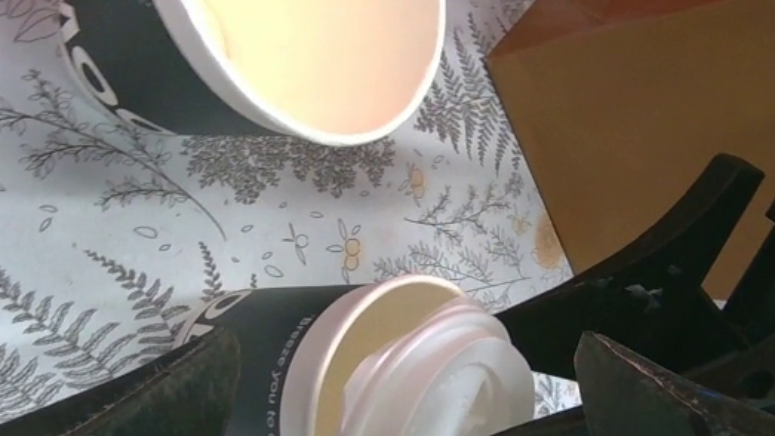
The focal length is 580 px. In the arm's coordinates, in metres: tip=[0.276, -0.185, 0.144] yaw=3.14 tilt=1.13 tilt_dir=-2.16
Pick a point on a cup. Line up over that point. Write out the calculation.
Cup: at (239, 24)
Where the gripper would land: (406, 345)
Gap right in the image ≈ 0.013 m, after correcting for the viewing angle (in raw pixels, the point is left of the landing spot)
Gap up in the image ≈ 0.111 m
Image right, in the arm's axes = (cos(yaw), sin(yaw)) = (cos(3.14), sin(3.14)) = (-1.000, 0.002)
Image up, in the arm's axes = (-sin(yaw), cos(yaw)) = (-0.002, -1.000)
Move = gap right · image right + gap up · image up = 0.013 · (-1.000, 0.002) + 0.111 · (-0.002, -1.000) = (-0.013, -0.111) m
Target = tip + move = (0.276, -0.185) + (-0.013, -0.111) = (0.263, -0.296) m
Length of the move = √((-0.013)² + (-0.111)²) = 0.112 m
Lined up already (within 0.02 m)? 0.112 ≥ 0.02, so no
